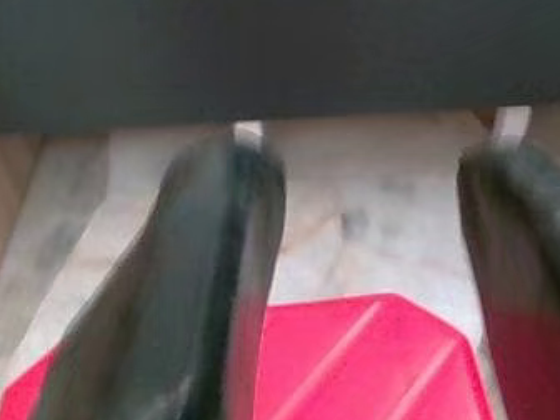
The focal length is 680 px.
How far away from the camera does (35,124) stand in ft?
2.866

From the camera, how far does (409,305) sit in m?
0.425

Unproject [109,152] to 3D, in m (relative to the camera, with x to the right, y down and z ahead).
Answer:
(-0.299, -0.103, 1.192)

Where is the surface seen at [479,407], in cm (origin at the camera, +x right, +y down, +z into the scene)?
(11.3, 11.2, 38.2)

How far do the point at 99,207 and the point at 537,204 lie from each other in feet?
3.559

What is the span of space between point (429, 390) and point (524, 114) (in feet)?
2.286

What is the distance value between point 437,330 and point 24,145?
871 mm

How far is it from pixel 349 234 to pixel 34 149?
0.536 meters

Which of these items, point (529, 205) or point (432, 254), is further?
point (432, 254)

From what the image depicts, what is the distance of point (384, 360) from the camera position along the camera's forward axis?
1.316 feet

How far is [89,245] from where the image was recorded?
41.49 inches

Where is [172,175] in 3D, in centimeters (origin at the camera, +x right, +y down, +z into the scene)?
(-1.3, -0.4, 8.1)

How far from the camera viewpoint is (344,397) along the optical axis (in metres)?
0.385

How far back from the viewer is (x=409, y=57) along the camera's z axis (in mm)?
810

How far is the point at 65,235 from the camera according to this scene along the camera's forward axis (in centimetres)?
107.2

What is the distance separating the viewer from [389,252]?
1010 millimetres

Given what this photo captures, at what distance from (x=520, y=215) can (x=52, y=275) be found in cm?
101.8

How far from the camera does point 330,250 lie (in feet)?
3.350

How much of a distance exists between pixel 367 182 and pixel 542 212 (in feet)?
3.422
